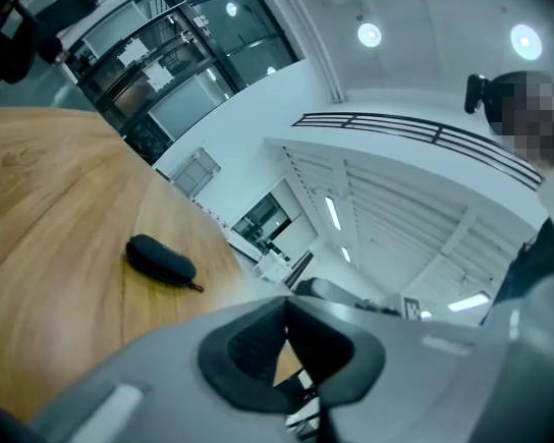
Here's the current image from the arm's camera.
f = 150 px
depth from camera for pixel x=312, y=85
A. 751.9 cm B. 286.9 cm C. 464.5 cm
B
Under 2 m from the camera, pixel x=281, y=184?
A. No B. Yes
A
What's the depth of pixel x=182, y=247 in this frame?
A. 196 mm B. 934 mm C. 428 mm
C
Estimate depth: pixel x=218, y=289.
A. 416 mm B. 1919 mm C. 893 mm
A
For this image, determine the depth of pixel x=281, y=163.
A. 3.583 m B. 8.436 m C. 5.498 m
A
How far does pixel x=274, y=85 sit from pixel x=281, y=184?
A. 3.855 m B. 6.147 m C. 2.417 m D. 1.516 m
C
